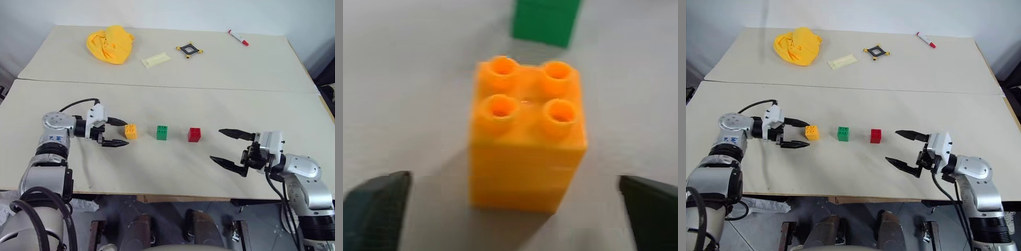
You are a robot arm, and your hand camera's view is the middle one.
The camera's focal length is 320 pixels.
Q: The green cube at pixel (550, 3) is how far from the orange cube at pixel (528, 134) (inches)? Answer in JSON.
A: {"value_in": 3.7}
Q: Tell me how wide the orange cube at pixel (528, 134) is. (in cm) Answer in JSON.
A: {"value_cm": 3.1}
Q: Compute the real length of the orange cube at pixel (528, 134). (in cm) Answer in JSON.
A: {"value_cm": 4.7}
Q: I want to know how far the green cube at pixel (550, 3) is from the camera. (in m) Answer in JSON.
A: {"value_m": 0.151}
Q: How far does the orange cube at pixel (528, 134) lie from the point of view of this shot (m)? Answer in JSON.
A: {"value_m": 0.087}
